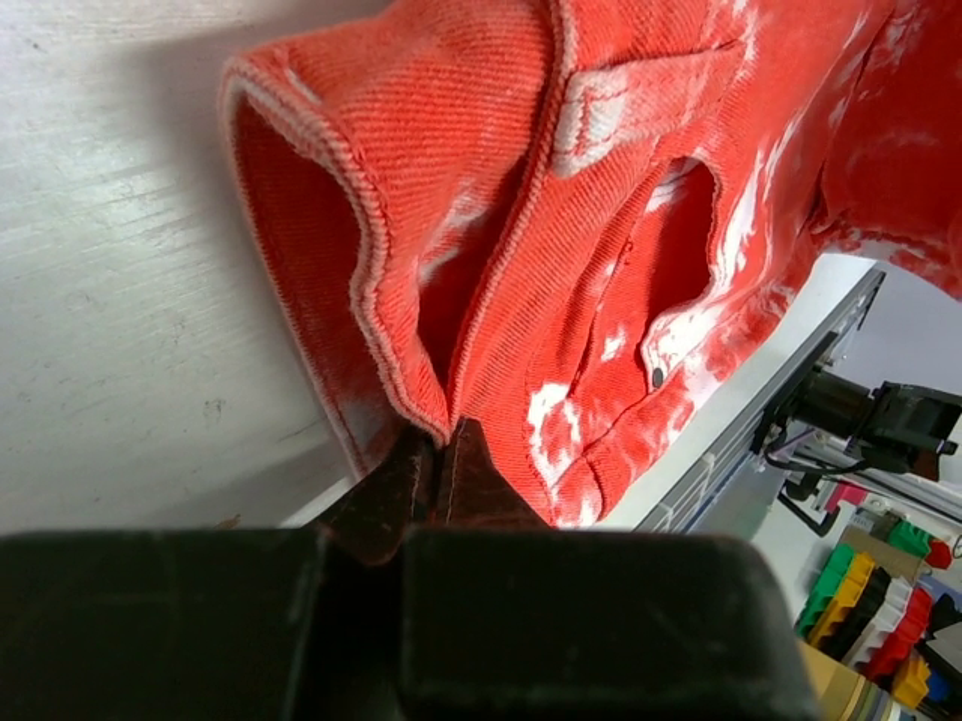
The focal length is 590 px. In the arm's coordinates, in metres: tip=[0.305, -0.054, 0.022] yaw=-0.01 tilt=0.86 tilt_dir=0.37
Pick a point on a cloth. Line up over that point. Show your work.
Cloth: at (535, 214)
Going straight down, the gripper lands at: (419, 413)
Gap right in the picture ≈ 0.004 m
Gap up in the picture ≈ 0.060 m
Picture right, in the arm's axes = (cos(yaw), sin(yaw)) = (cos(-0.01), sin(-0.01)) = (1.000, -0.010)
Picture up, in the arm's axes = (-sin(yaw), cos(yaw)) = (0.010, 1.000)
Move = gap right · picture right + gap up · picture up = 0.004 · (1.000, -0.010) + 0.060 · (0.010, 1.000) = (0.005, 0.060) m
Goal = tip + move = (0.305, -0.054) + (0.005, 0.060) = (0.310, 0.006) m
Distance to move = √(0.005² + 0.060²) = 0.060 m
Lined up before the move (within 0.02 m)? 0.060 ≥ 0.02, so no
